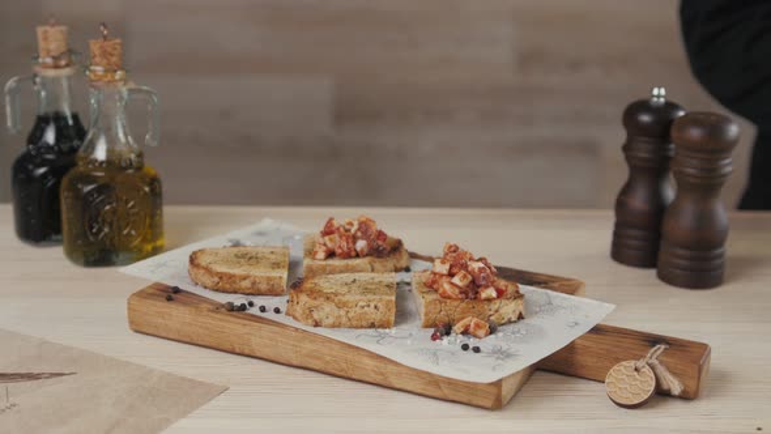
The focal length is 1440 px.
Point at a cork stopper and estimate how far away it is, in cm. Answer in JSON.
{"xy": [106, 58], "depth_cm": 129.7}
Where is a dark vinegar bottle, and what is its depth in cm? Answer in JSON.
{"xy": [45, 140], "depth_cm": 138.4}
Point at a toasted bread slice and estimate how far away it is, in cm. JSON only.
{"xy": [464, 307], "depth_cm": 114.6}
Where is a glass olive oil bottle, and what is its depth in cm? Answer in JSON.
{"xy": [111, 174], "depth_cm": 132.7}
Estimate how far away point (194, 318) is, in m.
1.168
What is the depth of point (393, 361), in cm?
109.4
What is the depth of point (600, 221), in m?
1.535
